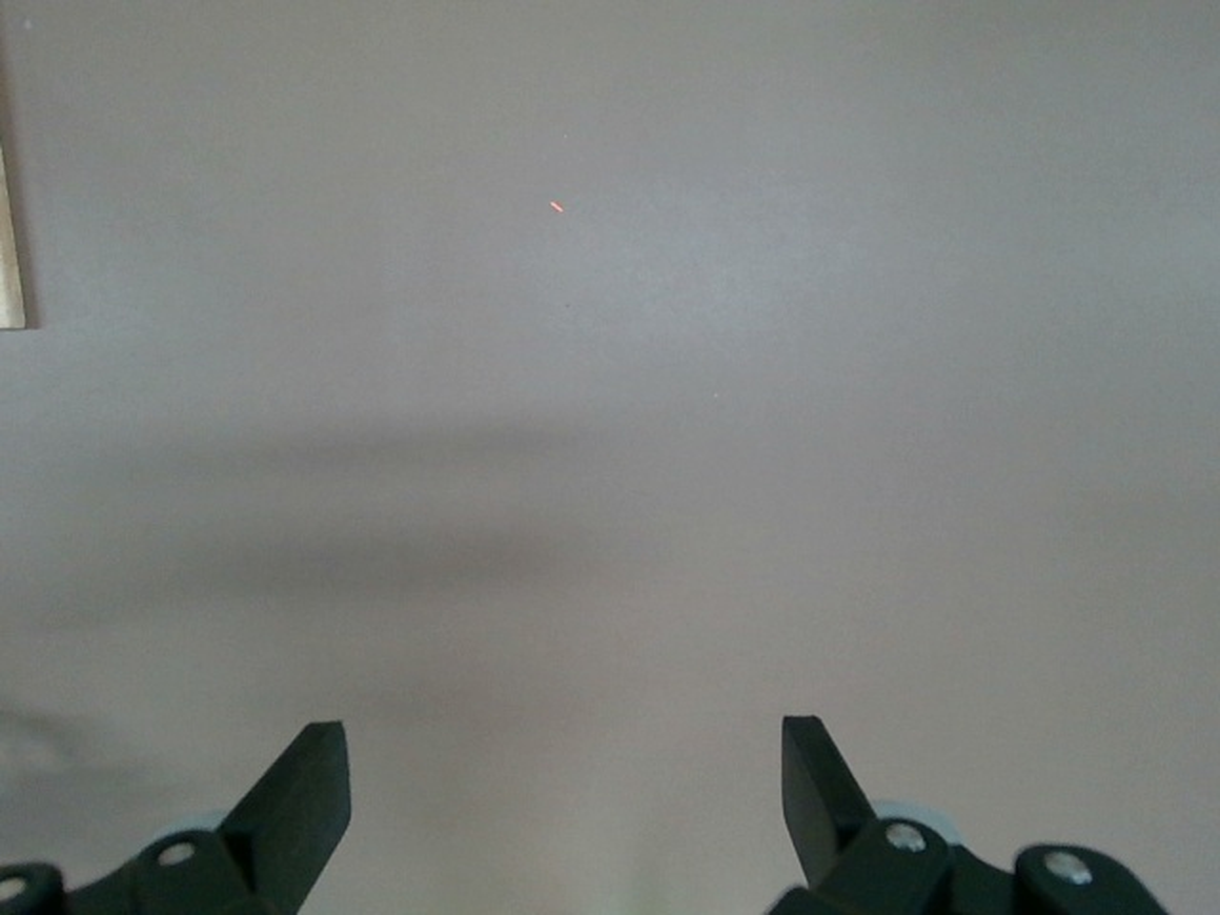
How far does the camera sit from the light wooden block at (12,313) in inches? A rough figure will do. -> It's roughly 22 inches from the lens.
